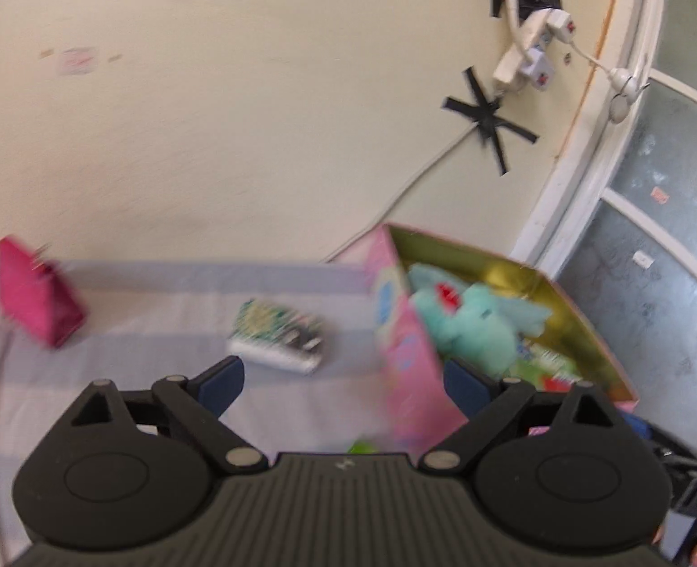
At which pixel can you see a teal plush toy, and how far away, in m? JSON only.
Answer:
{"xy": [475, 320], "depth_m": 0.277}

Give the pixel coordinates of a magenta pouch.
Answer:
(33, 299)

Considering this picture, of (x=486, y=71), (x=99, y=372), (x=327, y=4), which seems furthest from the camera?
(x=486, y=71)

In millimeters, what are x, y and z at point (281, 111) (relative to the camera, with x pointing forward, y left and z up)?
(298, 66, 169)

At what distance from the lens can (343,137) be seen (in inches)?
13.61

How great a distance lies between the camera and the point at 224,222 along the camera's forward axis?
1.130ft

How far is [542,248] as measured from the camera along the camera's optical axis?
595mm

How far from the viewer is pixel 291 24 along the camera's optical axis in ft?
0.799

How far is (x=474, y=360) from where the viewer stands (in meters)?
0.267

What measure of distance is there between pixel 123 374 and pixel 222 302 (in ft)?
0.422

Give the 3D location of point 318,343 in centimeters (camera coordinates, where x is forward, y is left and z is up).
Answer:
(28.2, 2.5, -5.0)

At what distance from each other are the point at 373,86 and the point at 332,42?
69 mm

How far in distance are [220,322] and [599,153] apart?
0.666 m

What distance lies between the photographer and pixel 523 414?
0.081m

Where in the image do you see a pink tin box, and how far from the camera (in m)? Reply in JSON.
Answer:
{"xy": [406, 357], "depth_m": 0.284}

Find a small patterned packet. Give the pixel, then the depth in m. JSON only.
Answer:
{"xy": [278, 336], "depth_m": 0.273}

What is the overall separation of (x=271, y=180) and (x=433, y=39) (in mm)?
249

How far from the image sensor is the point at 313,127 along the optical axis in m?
0.324

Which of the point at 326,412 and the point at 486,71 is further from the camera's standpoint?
the point at 486,71

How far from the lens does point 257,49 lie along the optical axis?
0.811ft

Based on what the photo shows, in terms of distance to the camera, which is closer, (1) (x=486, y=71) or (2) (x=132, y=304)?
(2) (x=132, y=304)
